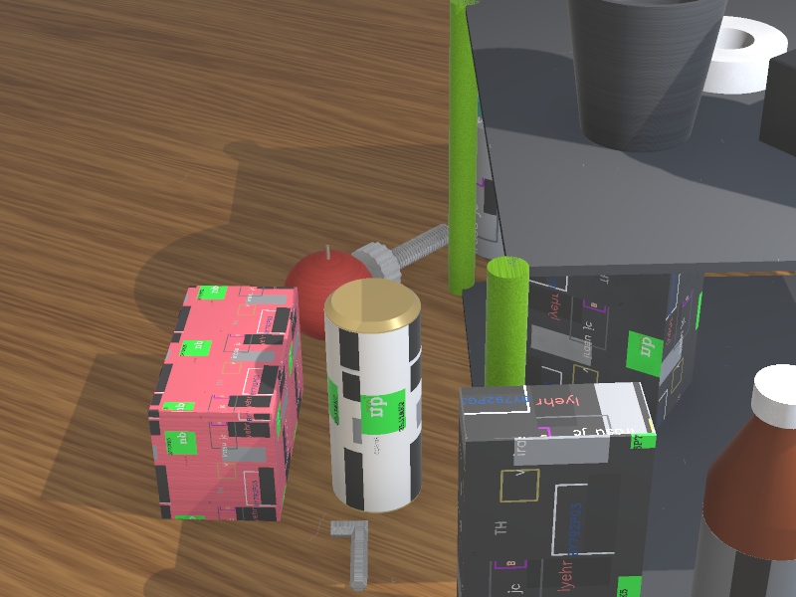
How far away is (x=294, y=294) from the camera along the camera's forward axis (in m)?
0.900

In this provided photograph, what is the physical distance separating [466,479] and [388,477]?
20.5 centimetres

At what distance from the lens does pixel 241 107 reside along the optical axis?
4.325 feet

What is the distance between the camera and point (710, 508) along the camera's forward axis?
66.0cm

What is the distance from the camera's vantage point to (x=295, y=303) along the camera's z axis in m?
0.896

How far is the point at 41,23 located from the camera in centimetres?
149.9

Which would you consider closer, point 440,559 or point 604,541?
point 604,541

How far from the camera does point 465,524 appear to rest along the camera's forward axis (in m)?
0.640

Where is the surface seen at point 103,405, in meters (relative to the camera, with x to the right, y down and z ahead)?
(-0.190, 0.069, 0.938)

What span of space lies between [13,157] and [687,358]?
2.054 ft

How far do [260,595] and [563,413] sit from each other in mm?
245

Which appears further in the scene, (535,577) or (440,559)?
(440,559)

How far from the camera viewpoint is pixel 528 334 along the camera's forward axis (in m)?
0.911

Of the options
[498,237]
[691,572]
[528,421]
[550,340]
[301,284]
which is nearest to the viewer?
[528,421]

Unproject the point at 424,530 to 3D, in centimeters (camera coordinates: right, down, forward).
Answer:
(1.5, 13.3, 83.2)

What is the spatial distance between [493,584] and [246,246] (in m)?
0.506

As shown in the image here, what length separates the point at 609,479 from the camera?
2.062 feet
